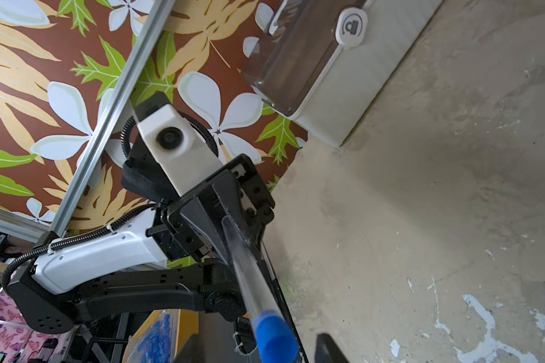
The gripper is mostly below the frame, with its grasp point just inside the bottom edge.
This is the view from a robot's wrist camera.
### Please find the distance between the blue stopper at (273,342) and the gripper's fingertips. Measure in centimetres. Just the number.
1.1

